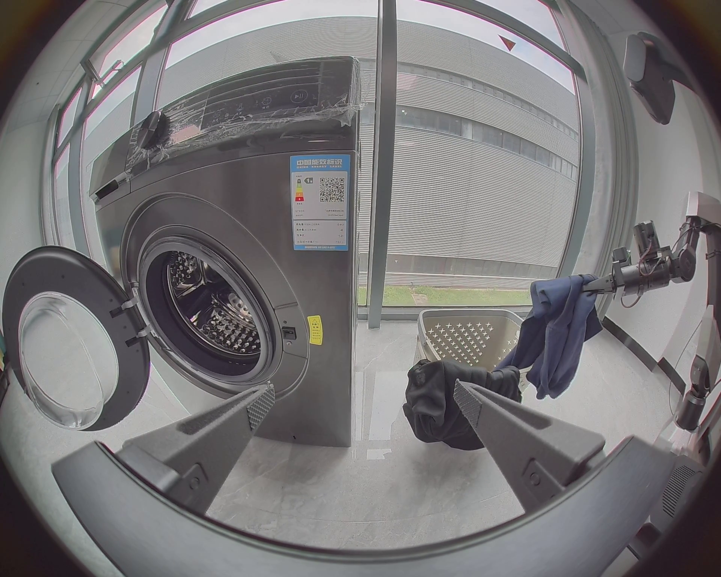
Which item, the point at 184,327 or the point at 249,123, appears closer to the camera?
the point at 249,123

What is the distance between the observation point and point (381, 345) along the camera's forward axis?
3.097 feet

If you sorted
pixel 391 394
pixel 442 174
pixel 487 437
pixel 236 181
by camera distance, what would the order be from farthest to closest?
pixel 442 174
pixel 391 394
pixel 236 181
pixel 487 437

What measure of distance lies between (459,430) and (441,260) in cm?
89.0

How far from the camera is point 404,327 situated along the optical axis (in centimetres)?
107.3

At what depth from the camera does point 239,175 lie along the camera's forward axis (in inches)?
7.41

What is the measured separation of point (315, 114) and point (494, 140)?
1.160m

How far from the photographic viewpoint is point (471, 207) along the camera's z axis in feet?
3.072

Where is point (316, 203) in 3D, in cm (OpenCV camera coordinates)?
(-4.9, -9.3, 20.5)

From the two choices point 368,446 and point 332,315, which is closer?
point 332,315

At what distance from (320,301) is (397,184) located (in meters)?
0.856

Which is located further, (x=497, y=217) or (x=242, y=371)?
(x=497, y=217)

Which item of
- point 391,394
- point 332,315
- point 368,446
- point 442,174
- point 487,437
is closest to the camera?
point 487,437

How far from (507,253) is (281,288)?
4.412 feet

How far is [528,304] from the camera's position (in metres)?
1.241

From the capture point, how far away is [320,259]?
23.5 cm

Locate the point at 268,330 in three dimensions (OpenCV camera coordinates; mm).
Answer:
(-145, 69, 291)

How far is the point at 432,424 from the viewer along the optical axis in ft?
1.247

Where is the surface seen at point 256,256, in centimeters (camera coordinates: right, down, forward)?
(-13.5, -4.0, 23.7)

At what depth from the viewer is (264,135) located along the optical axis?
168 millimetres

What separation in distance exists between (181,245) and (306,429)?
0.498 meters

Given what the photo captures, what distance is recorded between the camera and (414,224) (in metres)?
0.982

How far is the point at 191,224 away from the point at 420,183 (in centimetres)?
96.4
